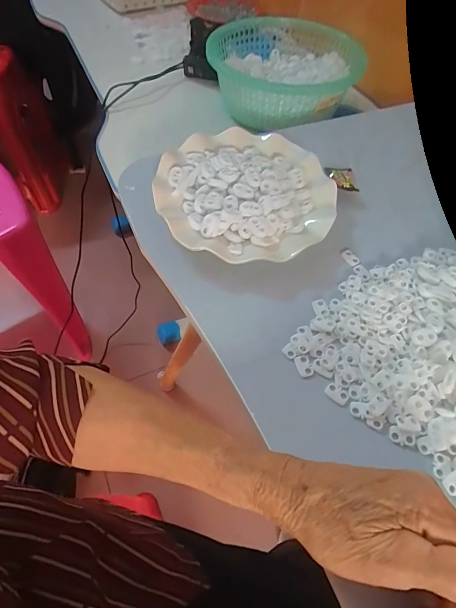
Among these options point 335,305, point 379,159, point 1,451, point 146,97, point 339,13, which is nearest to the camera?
point 1,451

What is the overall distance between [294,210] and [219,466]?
24.7 centimetres

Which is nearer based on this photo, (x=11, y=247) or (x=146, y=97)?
(x=146, y=97)

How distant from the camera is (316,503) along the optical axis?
204mm

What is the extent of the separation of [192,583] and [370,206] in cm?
42.1

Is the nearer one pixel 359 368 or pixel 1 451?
pixel 1 451

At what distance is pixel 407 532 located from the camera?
0.610ft

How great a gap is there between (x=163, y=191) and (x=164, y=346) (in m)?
0.81

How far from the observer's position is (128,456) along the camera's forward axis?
0.25m

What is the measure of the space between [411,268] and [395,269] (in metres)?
0.02

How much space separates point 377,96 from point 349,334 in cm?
54.2

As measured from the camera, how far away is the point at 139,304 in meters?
1.13

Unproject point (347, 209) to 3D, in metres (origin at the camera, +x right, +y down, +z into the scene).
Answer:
(0.131, -0.104, 0.413)

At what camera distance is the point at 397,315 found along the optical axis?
32.5cm

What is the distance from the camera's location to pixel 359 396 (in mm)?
294

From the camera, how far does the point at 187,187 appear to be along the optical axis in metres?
0.38

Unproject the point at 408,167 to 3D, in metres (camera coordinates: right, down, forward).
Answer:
(0.218, -0.165, 0.455)

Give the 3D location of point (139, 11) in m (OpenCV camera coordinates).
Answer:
(-0.179, -0.591, 0.762)

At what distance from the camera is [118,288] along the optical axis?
0.95 metres

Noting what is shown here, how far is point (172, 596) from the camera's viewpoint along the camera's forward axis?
334mm

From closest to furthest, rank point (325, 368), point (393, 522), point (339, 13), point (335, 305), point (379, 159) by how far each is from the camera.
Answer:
point (393, 522), point (325, 368), point (335, 305), point (379, 159), point (339, 13)

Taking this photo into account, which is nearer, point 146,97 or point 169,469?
point 169,469

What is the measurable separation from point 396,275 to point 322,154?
6.99 inches
